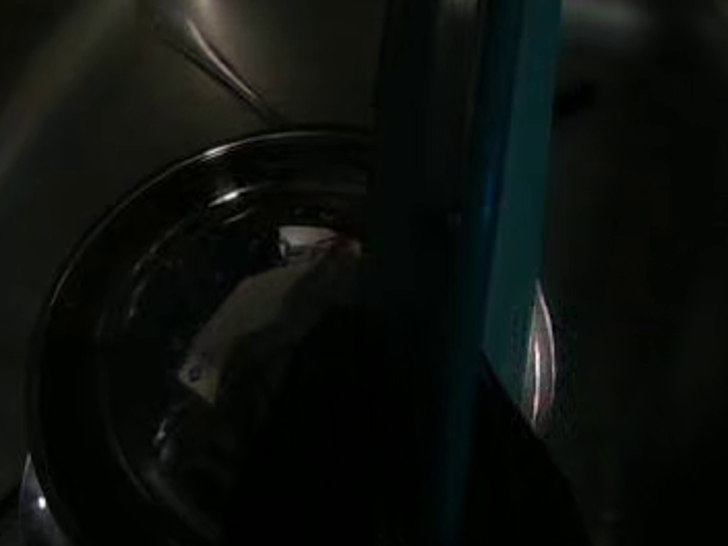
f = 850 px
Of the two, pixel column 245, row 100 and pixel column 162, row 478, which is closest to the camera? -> pixel column 162, row 478
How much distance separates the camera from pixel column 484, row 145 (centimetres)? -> 7.5cm
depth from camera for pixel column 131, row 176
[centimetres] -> 34.8cm
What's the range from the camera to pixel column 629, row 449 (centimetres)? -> 29.4cm
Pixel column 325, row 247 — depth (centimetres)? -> 30.3cm
